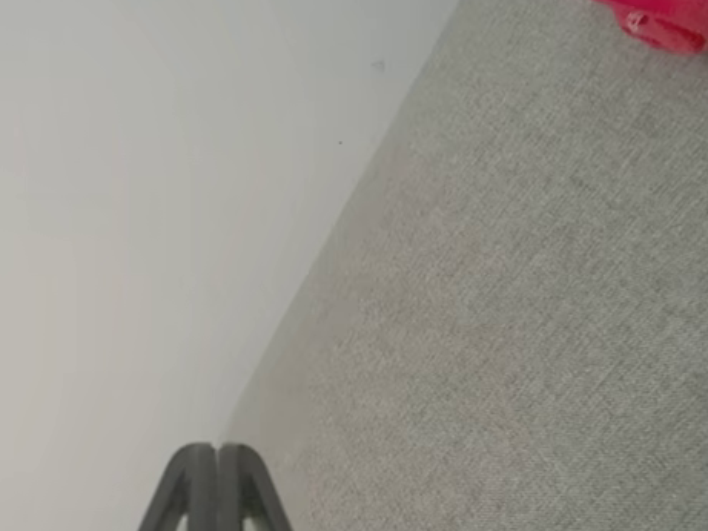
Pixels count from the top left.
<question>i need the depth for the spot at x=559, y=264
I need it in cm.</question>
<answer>Its depth is about 23.4 cm.</answer>
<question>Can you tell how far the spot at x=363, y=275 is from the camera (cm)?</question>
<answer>Somewhere near 34.9 cm.</answer>
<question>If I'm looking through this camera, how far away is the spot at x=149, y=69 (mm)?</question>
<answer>The spot at x=149, y=69 sits about 546 mm away.</answer>
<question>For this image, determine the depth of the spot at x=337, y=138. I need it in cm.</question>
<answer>I'd say 60.7 cm.</answer>
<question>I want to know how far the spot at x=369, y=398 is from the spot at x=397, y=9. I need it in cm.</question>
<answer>Roughly 38.7 cm in a straight line.</answer>
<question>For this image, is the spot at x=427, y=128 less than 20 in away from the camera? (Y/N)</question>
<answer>Y</answer>
